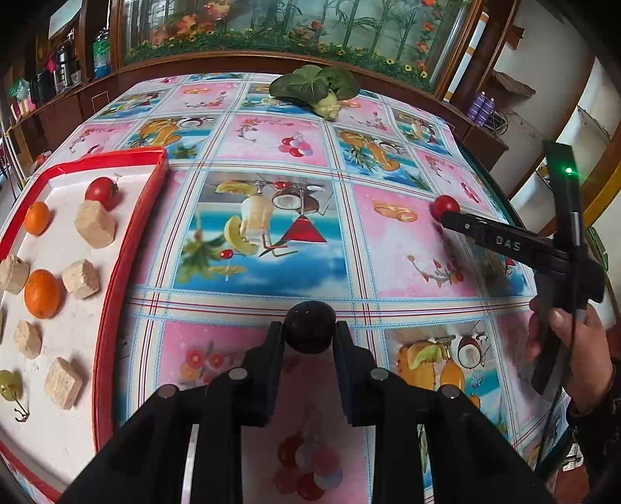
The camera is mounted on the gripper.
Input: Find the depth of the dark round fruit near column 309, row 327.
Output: The depth is 4.3 in.
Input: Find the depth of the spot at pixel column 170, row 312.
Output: The depth is 5.2 in.
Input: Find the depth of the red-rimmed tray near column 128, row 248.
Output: The depth is 4.7 in.
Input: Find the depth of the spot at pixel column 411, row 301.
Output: The depth is 6.8 in.
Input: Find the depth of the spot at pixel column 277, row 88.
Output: The depth is 12.0 in.
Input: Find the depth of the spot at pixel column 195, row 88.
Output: The depth is 12.7 in.
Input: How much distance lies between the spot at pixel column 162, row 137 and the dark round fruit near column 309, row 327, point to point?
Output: I get 11.5 in.
